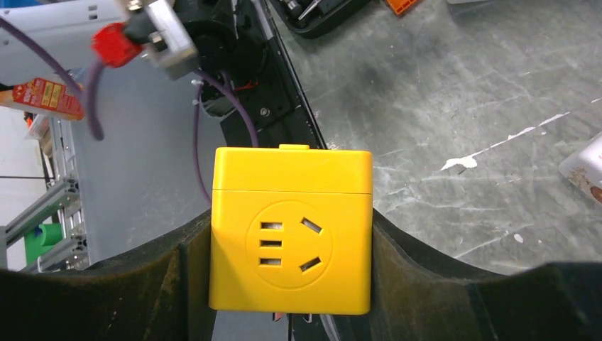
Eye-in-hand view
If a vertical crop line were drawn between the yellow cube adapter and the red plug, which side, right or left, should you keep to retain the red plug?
Left
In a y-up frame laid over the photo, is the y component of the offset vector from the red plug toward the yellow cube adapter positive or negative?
Negative
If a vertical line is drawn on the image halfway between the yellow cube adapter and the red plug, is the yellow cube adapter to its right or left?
Right
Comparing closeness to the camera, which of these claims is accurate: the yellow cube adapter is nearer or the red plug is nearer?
The yellow cube adapter is nearer
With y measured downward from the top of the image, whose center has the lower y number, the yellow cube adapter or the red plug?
The red plug
